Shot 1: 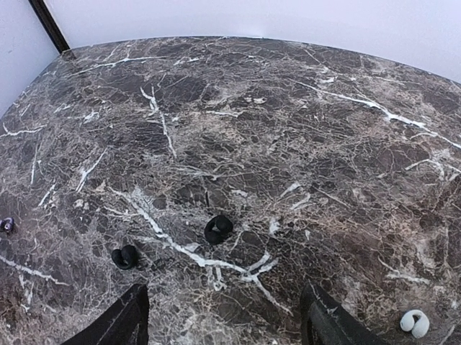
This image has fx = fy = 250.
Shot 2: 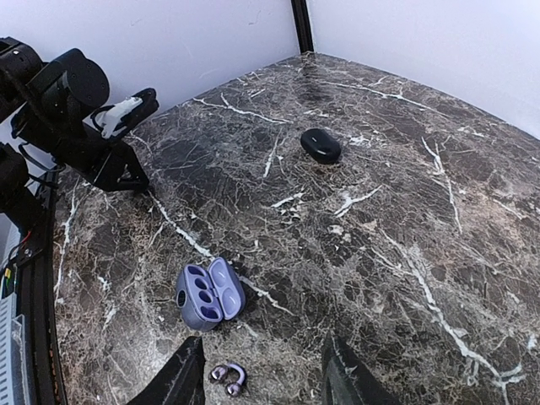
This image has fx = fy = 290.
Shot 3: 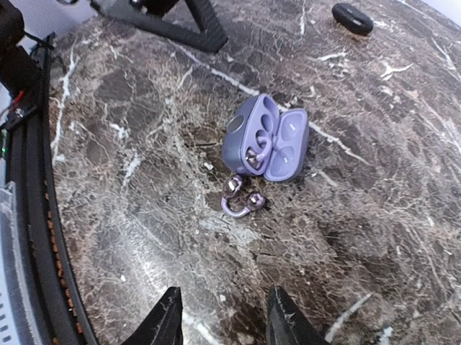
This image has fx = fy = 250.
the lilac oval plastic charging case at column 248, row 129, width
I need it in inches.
It's about 2.2 inches across.
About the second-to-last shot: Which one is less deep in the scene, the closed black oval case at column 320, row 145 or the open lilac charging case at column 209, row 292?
The open lilac charging case.
